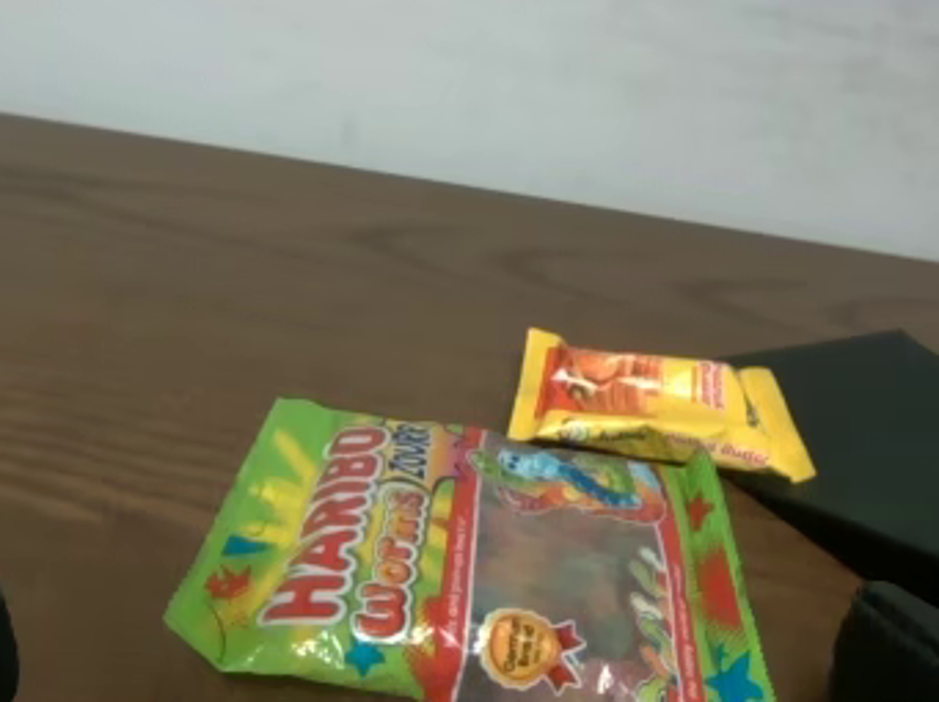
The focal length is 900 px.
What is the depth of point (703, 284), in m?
0.539
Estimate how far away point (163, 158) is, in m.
0.587
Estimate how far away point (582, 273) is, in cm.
53.1
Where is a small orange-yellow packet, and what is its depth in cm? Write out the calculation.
Position in the image: (659, 408)
Edges: (522, 383), (794, 425)
Span in the image = sqrt((794 - 522)**2 + (425 - 383)**2) = 275 px
True span ~ 12.1 cm
Depth = focal length * true span / span in the image = 900 * 12.1 / 275 = 39.6 cm
